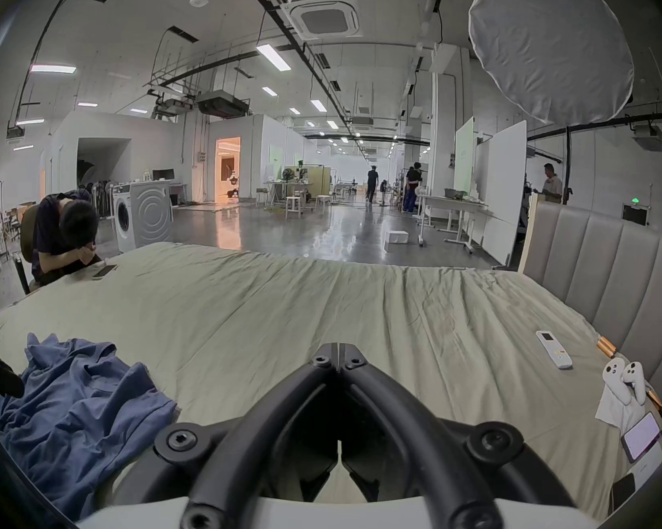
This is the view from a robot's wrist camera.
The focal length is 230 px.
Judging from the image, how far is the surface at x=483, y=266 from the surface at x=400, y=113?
21 ft
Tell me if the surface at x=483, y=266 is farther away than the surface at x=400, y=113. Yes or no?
no
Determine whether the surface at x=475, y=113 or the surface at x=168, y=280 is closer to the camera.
the surface at x=168, y=280
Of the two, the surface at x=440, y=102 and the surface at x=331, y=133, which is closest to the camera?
the surface at x=440, y=102
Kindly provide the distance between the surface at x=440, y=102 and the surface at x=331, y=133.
12 ft
